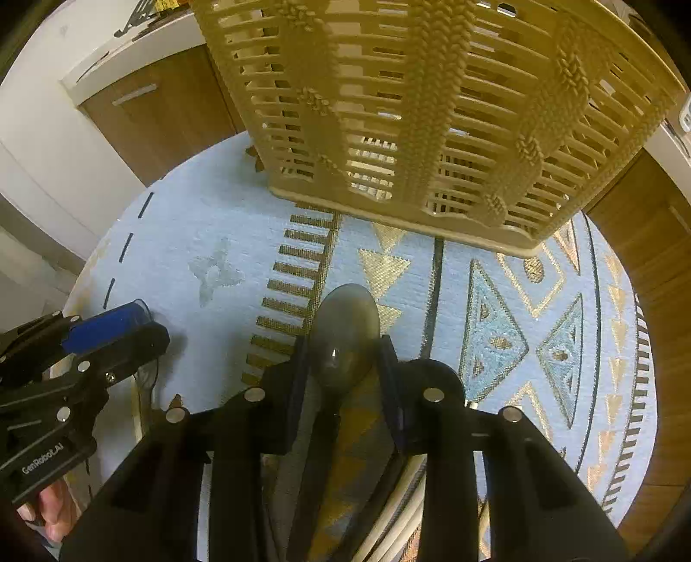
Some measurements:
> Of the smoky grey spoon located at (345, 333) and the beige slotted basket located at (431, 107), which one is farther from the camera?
smoky grey spoon
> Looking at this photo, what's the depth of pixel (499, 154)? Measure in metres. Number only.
0.082
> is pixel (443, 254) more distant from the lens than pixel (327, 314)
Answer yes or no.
Yes.
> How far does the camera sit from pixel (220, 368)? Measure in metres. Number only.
0.131
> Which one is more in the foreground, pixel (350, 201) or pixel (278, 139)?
pixel (278, 139)
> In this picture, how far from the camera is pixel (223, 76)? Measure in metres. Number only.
0.083
